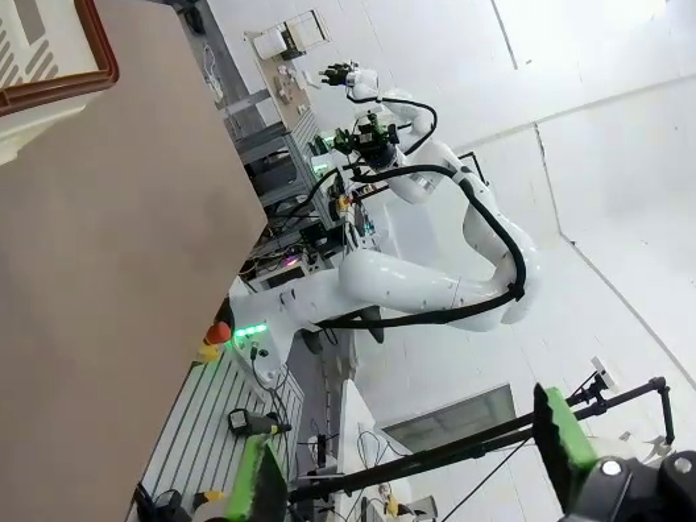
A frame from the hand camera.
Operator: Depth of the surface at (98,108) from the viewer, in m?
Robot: 0.592 meters.
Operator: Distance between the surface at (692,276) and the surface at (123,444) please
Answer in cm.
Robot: 428.2 centimeters.
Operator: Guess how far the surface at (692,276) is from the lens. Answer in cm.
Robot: 332.1 centimeters.
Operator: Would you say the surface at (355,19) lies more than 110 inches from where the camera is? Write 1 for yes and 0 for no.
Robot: 1
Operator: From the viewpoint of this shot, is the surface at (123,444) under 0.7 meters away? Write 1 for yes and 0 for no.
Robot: 1
